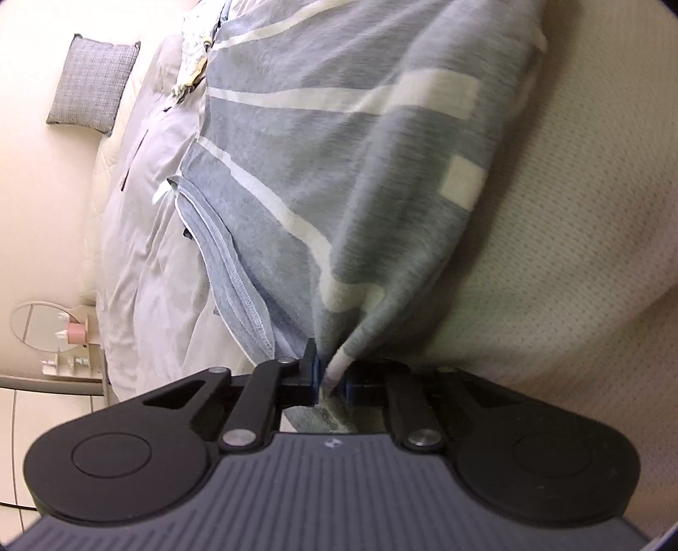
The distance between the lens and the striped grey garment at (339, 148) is 12.9cm.
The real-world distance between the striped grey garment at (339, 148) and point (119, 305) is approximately 74.7cm.
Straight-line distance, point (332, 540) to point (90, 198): 161.8cm.
